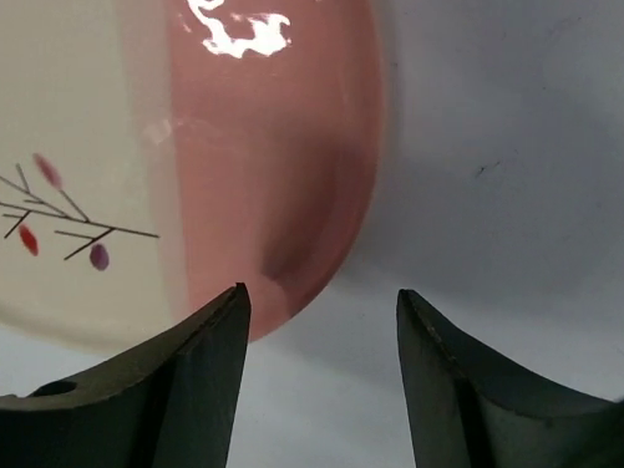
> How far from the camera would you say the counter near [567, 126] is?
About 124 millimeters.
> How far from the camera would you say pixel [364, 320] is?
About 177 millimeters.
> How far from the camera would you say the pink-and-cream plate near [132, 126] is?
About 144 millimeters.
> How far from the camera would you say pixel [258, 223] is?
About 155 millimeters.
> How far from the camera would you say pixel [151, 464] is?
About 73 millimeters.
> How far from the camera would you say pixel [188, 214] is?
About 158 millimeters.
